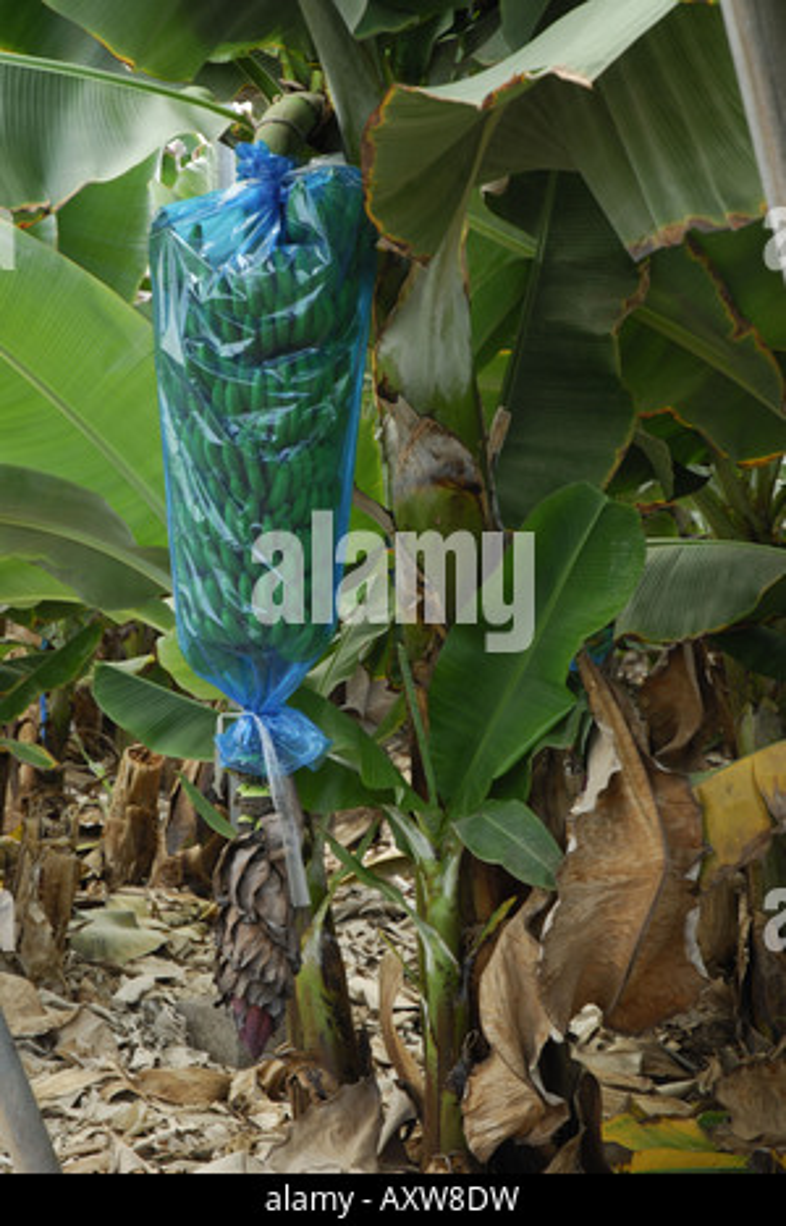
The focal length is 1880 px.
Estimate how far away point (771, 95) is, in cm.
233.8
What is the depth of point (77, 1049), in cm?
475.4
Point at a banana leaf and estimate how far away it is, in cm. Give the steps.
Pixel: (541, 671)
Endpoints: (441, 797), (614, 504)
Apparent size = √((614 - 441)² + (797 - 504)²) = 340 px
Physical size ≈ 60.2 cm
Depth = focal length × physical size / apparent size = 1880 × 60.2 / 340 = 332.9 cm
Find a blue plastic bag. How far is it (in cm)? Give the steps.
Pixel: (263, 428)
Endpoints: (252, 774), (263, 145)
Apparent size = √((263 - 252)² + (774 - 145)²) = 629 px
Physical size ≈ 106.5 cm
Depth = focal length × physical size / apparent size = 1880 × 106.5 / 629 = 318.3 cm
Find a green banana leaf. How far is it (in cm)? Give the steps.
Pixel: (564, 347)
Endpoints: (520, 522), (575, 176)
Apparent size = √((575 - 520)² + (522 - 176)²) = 350 px
Physical size ≈ 68.0 cm
Depth = focal length × physical size / apparent size = 1880 × 68.0 / 350 = 365.3 cm
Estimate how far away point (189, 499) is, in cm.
320.4
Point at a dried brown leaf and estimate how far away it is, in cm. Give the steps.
Pixel: (627, 891)
Endpoints: (596, 669), (619, 1030)
Apparent size = √((619 - 596)² + (1030 - 669)²) = 362 px
Physical size ≈ 62.2 cm
Depth = focal length × physical size / apparent size = 1880 × 62.2 / 362 = 323.0 cm
